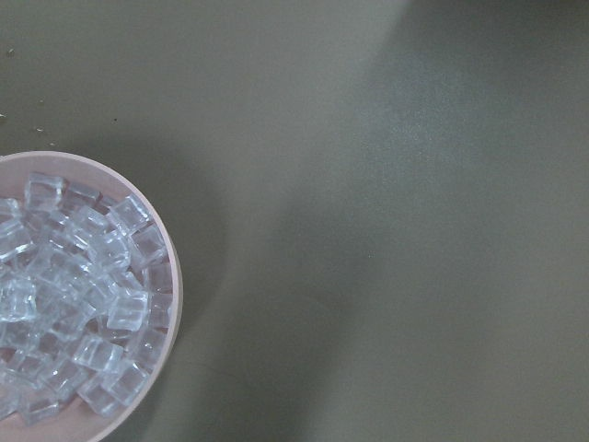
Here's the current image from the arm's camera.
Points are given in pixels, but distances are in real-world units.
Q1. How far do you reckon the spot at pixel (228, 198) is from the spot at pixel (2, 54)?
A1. Approximately 27.1 centimeters

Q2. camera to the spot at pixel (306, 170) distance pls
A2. Approximately 38.1 centimeters

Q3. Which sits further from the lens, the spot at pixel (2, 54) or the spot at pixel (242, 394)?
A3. The spot at pixel (2, 54)

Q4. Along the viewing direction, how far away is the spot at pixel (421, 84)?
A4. Approximately 39.3 centimeters

